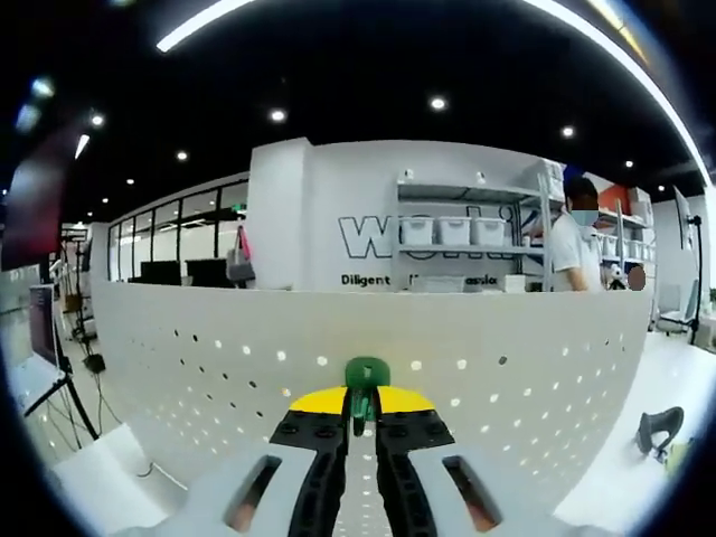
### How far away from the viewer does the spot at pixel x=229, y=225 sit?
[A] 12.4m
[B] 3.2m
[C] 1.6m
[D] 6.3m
[B]

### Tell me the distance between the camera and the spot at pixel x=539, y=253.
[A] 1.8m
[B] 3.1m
[A]

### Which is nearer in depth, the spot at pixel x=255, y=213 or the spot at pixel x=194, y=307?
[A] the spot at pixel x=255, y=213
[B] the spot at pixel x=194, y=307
[B]

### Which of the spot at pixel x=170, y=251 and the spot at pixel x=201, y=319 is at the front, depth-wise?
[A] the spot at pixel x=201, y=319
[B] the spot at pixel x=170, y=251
[A]

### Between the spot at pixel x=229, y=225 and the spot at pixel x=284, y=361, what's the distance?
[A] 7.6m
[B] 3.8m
[B]

